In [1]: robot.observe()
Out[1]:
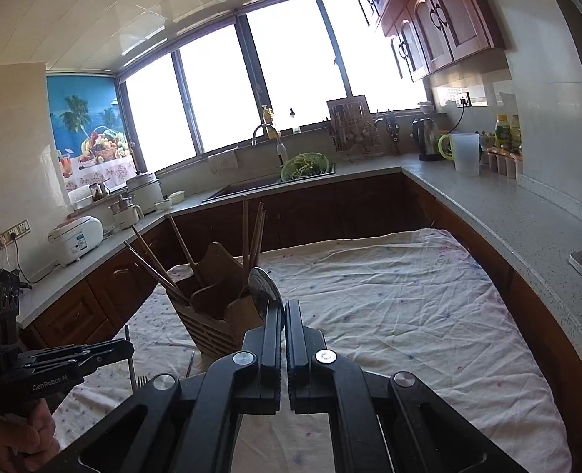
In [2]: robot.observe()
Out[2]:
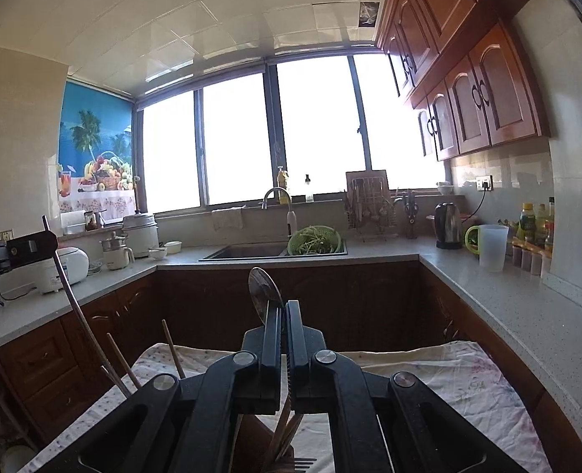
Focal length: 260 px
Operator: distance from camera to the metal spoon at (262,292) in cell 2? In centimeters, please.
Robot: 13 cm.
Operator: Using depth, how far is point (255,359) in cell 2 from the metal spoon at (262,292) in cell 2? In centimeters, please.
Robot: 5 cm.
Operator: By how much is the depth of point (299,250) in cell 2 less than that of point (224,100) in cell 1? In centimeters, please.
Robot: 41 cm.
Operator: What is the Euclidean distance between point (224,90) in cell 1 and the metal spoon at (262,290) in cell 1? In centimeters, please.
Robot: 219 cm.
